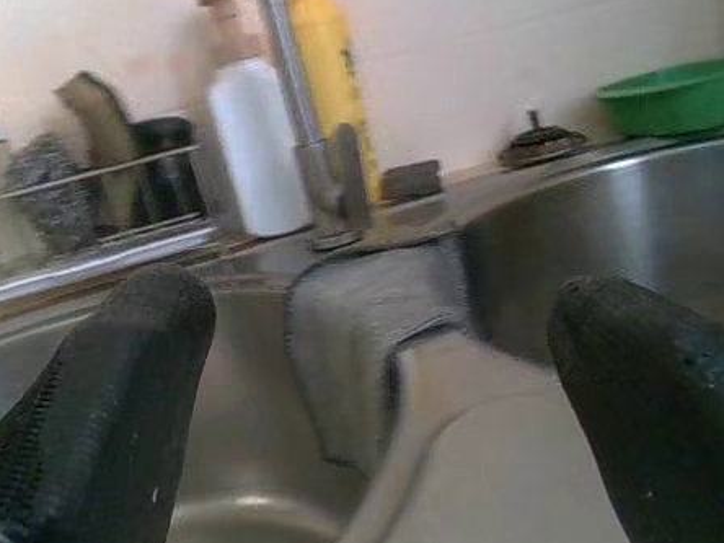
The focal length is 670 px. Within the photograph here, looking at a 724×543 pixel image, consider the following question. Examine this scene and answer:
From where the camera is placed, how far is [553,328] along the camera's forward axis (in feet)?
0.337

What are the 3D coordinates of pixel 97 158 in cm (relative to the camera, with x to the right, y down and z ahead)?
(-18.6, -7.9, 45.4)

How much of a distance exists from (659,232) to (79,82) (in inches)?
17.56

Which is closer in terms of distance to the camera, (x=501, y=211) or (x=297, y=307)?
(x=297, y=307)

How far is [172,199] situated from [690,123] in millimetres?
403

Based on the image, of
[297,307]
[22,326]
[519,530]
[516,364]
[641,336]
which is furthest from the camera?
[22,326]

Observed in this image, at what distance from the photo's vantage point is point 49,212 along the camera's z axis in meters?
0.463

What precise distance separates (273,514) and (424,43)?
39.4cm

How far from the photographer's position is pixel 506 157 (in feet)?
1.911

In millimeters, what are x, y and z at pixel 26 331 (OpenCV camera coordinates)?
(-230, 41, 450)

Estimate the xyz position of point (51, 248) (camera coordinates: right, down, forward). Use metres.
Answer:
(-0.227, -0.017, 0.477)

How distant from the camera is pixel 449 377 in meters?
0.257

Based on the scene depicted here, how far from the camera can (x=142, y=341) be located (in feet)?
0.243

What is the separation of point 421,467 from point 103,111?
348mm

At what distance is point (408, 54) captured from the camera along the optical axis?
1.844ft

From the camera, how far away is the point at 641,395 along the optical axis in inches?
3.08

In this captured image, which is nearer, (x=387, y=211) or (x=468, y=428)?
(x=468, y=428)

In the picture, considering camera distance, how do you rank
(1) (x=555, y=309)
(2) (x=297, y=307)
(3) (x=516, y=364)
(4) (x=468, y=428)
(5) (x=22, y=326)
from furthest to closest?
(5) (x=22, y=326) → (2) (x=297, y=307) → (3) (x=516, y=364) → (4) (x=468, y=428) → (1) (x=555, y=309)

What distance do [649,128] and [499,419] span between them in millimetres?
408

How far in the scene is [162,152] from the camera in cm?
47.5

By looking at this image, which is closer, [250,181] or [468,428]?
[468,428]

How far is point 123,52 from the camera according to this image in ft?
1.649
